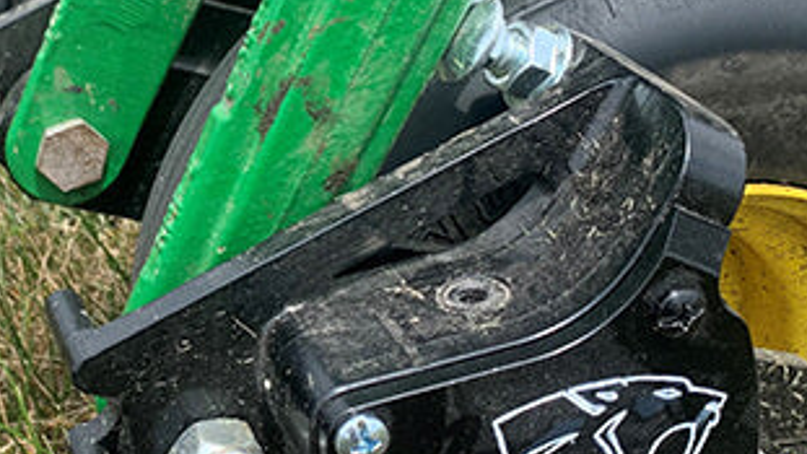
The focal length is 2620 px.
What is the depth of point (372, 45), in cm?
85.3
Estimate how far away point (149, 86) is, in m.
1.014
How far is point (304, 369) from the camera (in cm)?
80.8
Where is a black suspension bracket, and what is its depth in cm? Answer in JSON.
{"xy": [465, 361], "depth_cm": 80.6}
